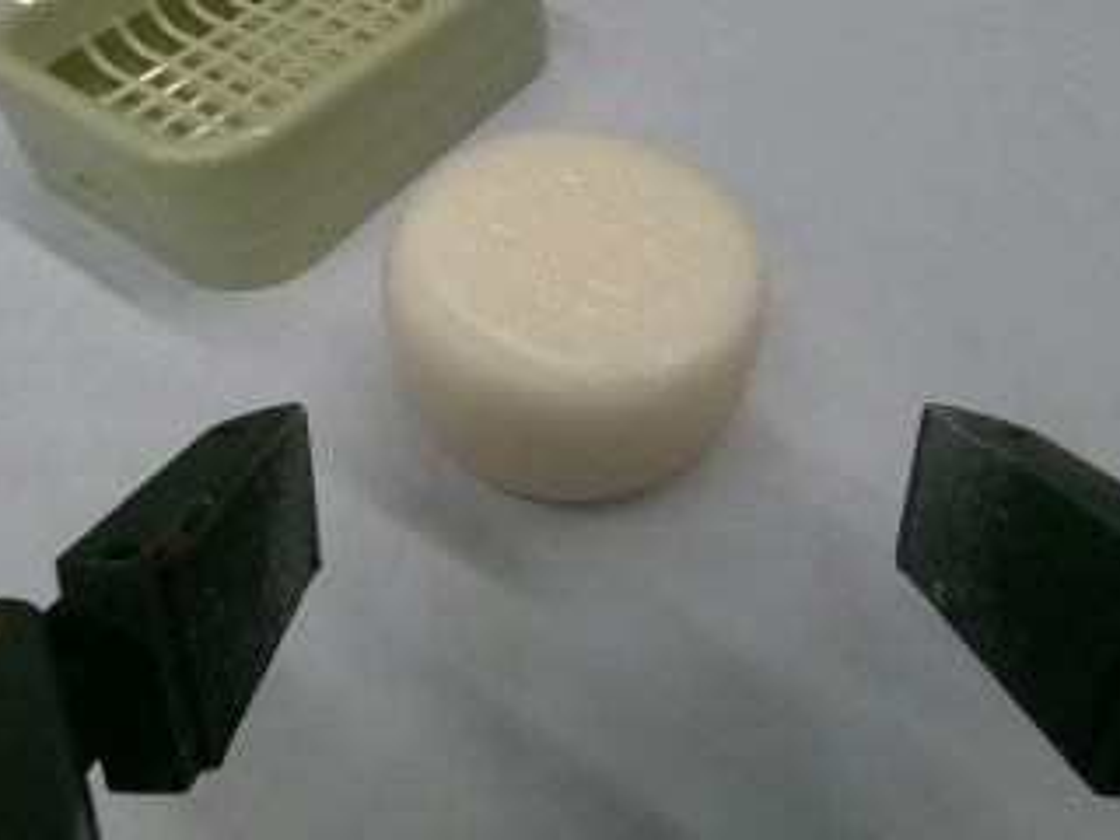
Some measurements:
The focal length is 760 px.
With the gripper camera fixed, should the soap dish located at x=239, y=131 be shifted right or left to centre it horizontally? Right.
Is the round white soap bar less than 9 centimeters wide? Yes.
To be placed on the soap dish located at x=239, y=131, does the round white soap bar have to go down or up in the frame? Up.
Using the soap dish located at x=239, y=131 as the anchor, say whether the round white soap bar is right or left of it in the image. Right.
